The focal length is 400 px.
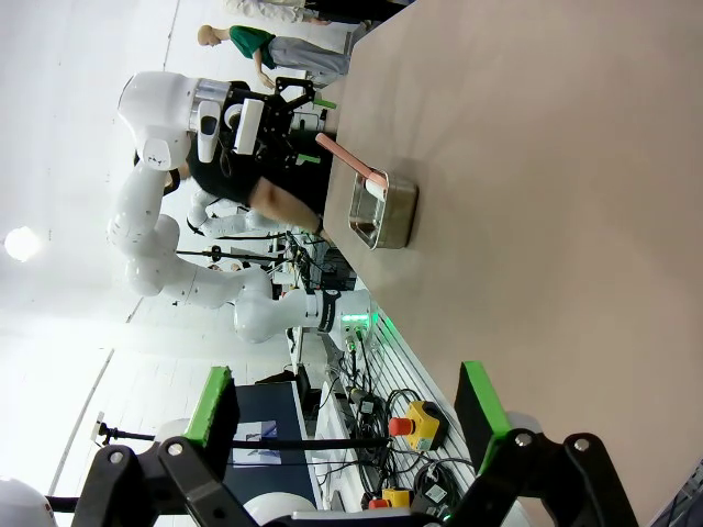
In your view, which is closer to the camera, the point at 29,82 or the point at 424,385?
the point at 424,385

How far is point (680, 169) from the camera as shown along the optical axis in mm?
203

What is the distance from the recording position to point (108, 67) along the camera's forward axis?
2.994 meters

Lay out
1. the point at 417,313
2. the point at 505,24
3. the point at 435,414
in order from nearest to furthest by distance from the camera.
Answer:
the point at 505,24
the point at 417,313
the point at 435,414

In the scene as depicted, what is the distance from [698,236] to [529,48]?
0.914ft

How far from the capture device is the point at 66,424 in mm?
2111

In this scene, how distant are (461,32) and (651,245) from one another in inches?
16.92

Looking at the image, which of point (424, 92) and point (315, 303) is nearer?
point (424, 92)

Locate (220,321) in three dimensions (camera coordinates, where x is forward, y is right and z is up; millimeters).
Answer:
(3710, -1278, -492)

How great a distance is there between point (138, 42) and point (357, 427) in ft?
12.749

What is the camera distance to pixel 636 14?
0.218 meters

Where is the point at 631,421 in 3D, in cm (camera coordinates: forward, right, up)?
(22.7, 20.4, -11.0)

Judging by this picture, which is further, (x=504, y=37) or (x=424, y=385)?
(x=424, y=385)

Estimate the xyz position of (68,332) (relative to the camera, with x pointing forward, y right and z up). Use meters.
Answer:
(2.944, -2.559, -0.558)

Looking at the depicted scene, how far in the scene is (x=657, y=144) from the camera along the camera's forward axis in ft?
0.726

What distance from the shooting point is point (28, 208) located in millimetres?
3088

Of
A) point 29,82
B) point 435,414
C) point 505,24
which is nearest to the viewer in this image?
point 505,24

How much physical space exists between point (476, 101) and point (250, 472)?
47.26 inches

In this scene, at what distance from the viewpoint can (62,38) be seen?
2.720m

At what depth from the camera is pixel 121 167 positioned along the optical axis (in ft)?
10.902

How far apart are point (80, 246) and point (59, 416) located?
191.0 centimetres

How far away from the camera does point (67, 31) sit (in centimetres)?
271.8

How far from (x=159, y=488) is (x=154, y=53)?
4139mm
